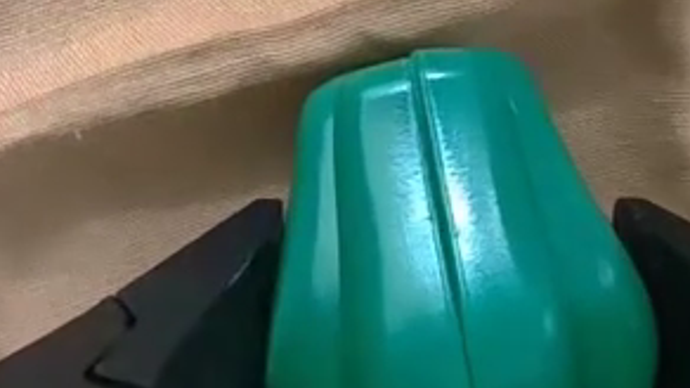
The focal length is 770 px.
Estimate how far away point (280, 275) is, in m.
0.091
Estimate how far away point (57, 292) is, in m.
0.117
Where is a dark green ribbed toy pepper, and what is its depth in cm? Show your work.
Pixel: (464, 348)
Edge pixels: (281, 258), (651, 310)
Span in pixels = √((651 - 281)² + (310 - 258)²) = 374 px
Physical span ≈ 4.3 cm
Distance from the camera = focal length × physical span / span in pixels = 770 × 4.3 / 374 = 8.9 cm
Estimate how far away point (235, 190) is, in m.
0.115
